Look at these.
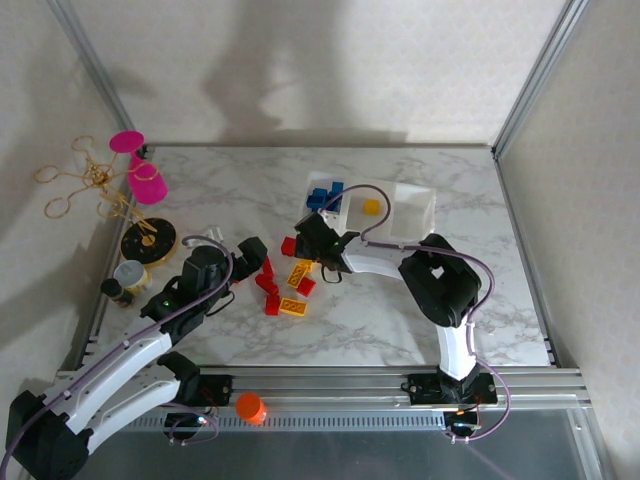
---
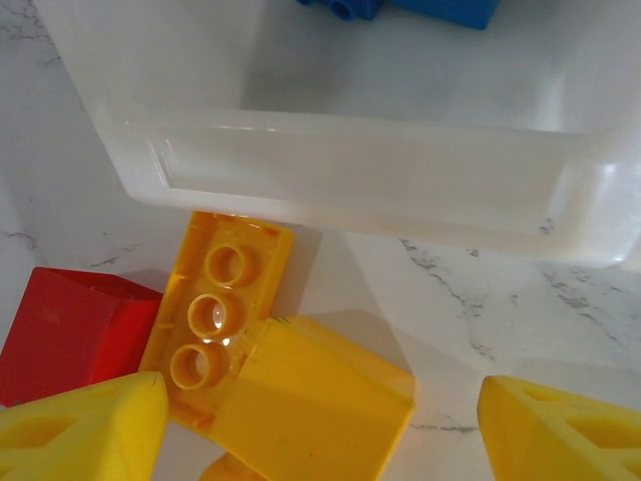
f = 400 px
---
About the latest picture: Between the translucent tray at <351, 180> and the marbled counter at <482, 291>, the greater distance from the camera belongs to the marbled counter.
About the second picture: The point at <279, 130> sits 0.09 m from the camera.
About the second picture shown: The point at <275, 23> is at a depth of 0.14 m.
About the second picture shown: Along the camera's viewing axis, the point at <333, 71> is 0.13 m out.
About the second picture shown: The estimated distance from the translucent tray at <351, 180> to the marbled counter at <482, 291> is 0.05 m.
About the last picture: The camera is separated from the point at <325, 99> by 0.13 m.
